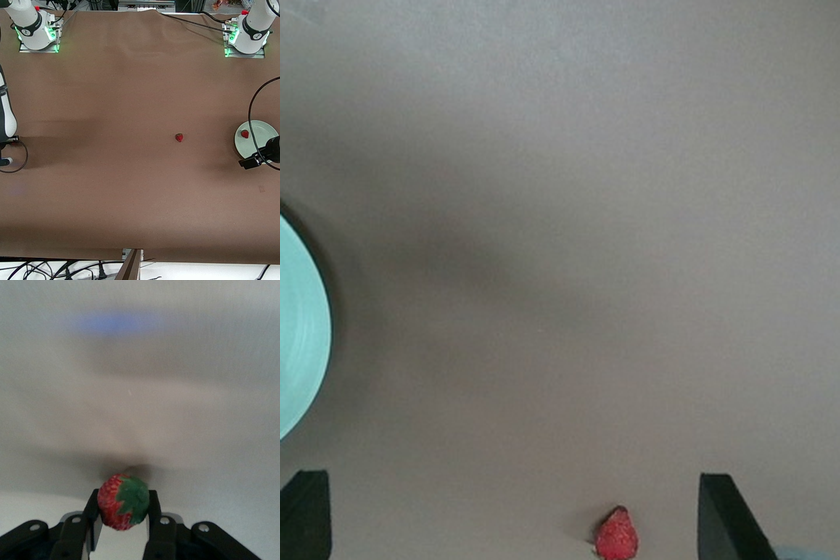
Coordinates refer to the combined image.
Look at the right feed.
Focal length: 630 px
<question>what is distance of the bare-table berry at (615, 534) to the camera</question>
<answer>Around 43.8cm</answer>
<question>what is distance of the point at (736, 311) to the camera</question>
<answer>Around 41.1cm</answer>
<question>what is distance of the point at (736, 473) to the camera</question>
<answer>Around 45.9cm</answer>
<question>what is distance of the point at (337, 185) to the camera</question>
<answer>Around 33.9cm</answer>
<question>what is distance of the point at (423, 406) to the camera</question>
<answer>Around 39.5cm</answer>
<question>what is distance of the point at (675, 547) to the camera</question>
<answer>Around 47.3cm</answer>
